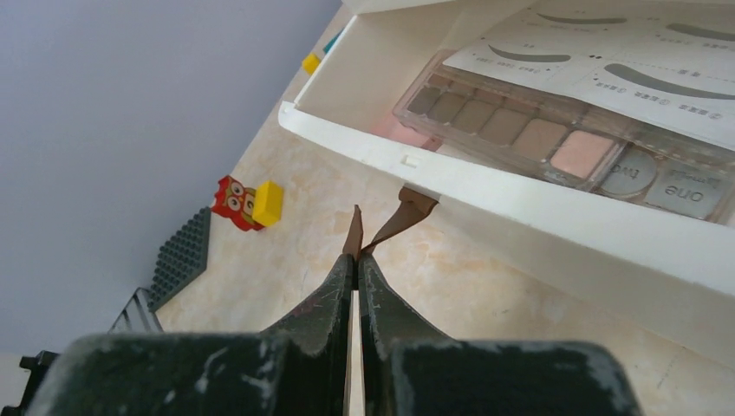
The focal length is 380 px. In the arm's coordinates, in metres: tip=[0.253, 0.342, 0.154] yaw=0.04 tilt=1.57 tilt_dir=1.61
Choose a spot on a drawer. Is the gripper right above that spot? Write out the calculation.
Drawer: at (520, 195)
Spot straight below the gripper: (495, 357)
Offset right in the image ≈ 0.067 m
Offset up in the image ≈ -0.010 m (as if seen from straight overhead; perspective puts the point's pixel above the landing spot)
Image right, in the arm's axes = (cos(yaw), sin(yaw)) = (cos(0.04), sin(0.04)) = (0.999, 0.040)
Image up, in the arm's axes = (-sin(yaw), cos(yaw)) = (-0.040, 0.999)
Move = offset right × image right + offset up × image up = 0.067 × (0.999, 0.040) + (-0.010) × (-0.040, 0.999) = (0.067, -0.007) m
New position = tip + move = (0.253, 0.342) + (0.067, -0.007) = (0.320, 0.335) m
Length of the move = √(0.067² + (-0.007)²) = 0.067 m
Lined up (within 0.02 m)? 0.067 ≥ 0.02, so no
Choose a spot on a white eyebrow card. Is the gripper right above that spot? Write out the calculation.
White eyebrow card: at (607, 61)
Spot straight below the gripper: (495, 357)
Offset right in the image ≈ 0.112 m
Offset up in the image ≈ 0.065 m
Image right, in the arm's axes = (cos(yaw), sin(yaw)) = (cos(0.04), sin(0.04)) = (0.999, 0.040)
Image up, in the arm's axes = (-sin(yaw), cos(yaw)) = (-0.040, 0.999)
Move = offset right × image right + offset up × image up = 0.112 × (0.999, 0.040) + 0.065 × (-0.040, 0.999) = (0.109, 0.069) m
New position = tip + move = (0.253, 0.342) + (0.109, 0.069) = (0.362, 0.411) m
Length of the move = √(0.109² + 0.069²) = 0.129 m
Lined up (within 0.02 m)? 0.129 ≥ 0.02, so no
